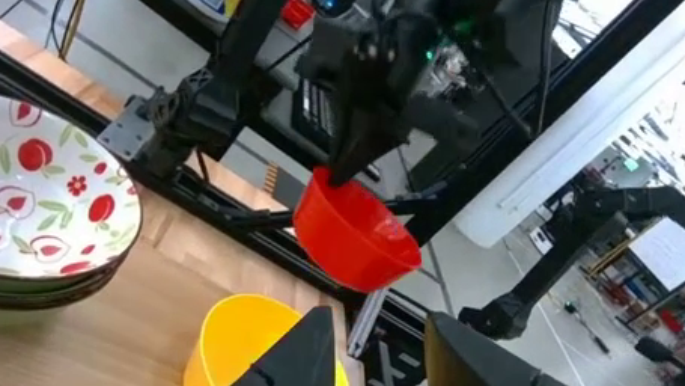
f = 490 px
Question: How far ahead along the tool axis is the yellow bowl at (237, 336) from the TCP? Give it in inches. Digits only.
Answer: 8.5

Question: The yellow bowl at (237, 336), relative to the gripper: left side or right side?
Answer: left

